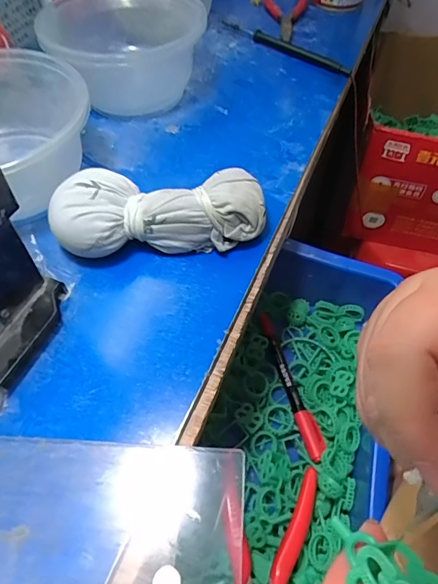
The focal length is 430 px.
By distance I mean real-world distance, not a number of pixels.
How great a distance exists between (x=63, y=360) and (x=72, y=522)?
0.282 feet

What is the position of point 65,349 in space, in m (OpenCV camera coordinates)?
(-0.090, 0.034, 0.255)

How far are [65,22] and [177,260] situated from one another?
277mm

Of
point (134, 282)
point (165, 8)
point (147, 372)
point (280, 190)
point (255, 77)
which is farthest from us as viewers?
point (255, 77)

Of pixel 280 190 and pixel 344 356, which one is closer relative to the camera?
pixel 280 190

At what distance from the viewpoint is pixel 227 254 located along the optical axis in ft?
0.96

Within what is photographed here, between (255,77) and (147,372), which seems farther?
(255,77)

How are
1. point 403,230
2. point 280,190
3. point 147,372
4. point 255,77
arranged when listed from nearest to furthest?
point 147,372, point 280,190, point 255,77, point 403,230

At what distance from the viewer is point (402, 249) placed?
2.167 feet

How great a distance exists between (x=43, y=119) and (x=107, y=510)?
285 mm

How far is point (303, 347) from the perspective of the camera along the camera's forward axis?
0.40 meters

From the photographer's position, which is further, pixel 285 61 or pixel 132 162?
pixel 285 61

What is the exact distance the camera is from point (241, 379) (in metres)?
0.38

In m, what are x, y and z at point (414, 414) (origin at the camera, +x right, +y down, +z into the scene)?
(0.053, 0.033, 0.116)

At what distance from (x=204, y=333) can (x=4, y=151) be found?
0.22 meters

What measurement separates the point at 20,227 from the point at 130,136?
0.12 metres

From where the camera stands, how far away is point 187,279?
0.925 ft

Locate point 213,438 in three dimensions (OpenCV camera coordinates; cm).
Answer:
(-0.4, 12.1, 35.7)

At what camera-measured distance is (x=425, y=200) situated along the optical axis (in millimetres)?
574

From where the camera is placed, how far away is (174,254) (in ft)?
0.95

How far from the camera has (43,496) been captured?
0.21m

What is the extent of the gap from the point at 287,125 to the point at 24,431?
1.013 ft

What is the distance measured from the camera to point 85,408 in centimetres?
23.4
